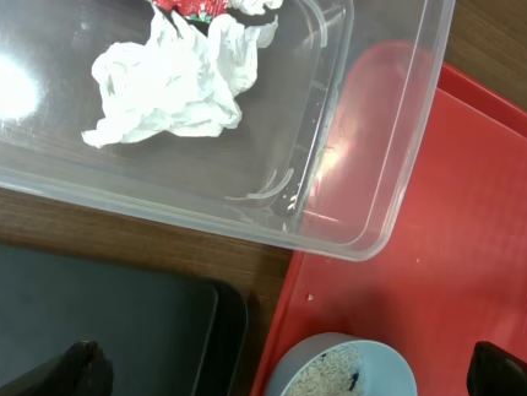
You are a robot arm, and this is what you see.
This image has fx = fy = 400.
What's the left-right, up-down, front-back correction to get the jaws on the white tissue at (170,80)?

left: 2.5 inches, up: 1.8 inches, forward: 6.1 inches

